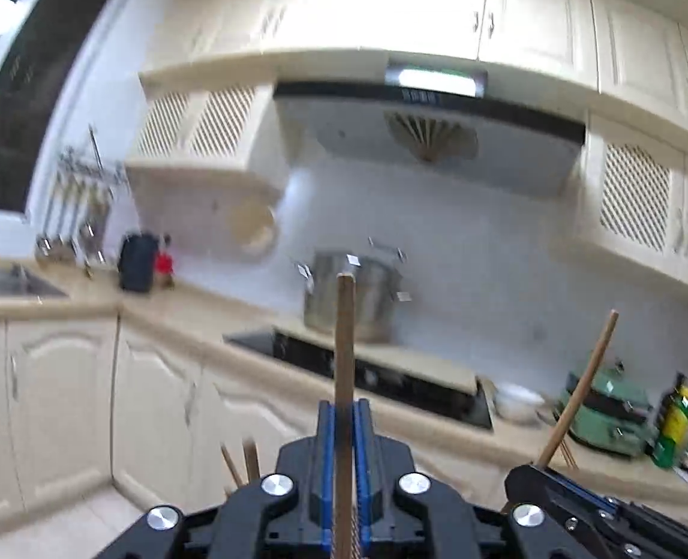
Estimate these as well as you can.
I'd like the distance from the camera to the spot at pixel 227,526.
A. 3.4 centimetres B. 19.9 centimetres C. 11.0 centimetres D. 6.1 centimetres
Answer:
D
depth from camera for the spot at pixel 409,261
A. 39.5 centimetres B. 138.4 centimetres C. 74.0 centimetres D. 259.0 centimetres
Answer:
B
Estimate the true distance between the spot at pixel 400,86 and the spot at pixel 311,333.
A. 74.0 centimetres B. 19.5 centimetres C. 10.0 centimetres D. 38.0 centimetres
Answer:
A
